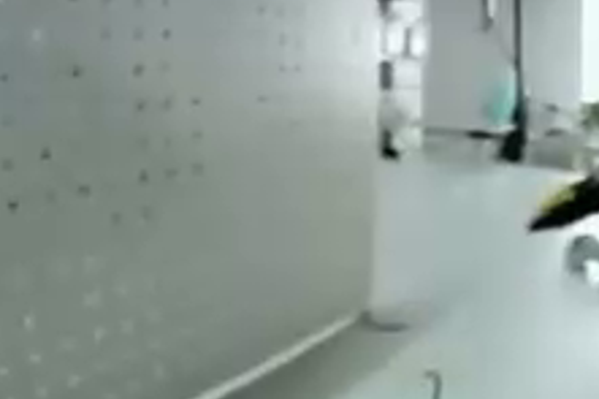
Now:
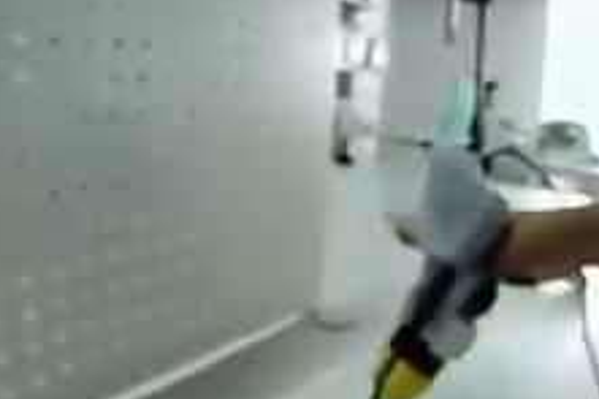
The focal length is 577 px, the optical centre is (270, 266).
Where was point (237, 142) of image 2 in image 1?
[281, 154]
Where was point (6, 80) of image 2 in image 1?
[51, 114]
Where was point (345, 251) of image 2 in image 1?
[395, 248]
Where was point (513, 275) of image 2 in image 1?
moved
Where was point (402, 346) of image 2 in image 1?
moved
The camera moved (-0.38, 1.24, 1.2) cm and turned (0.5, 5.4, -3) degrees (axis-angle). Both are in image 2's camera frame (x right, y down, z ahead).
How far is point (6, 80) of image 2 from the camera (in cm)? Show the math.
Same point in image 1: (51, 114)
Lens distortion: too large to triangulate
Depth ~ 31.1 cm
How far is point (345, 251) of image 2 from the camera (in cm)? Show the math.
Same point in image 1: (395, 248)
Lens distortion: small
With the camera's turn undone = (395, 248) rotated by (-0.5, -5.4, 3) degrees = (340, 258)
Parallax in y = 258 - 251 = 7 px, too small to triangulate
Depth ~ 93.6 cm
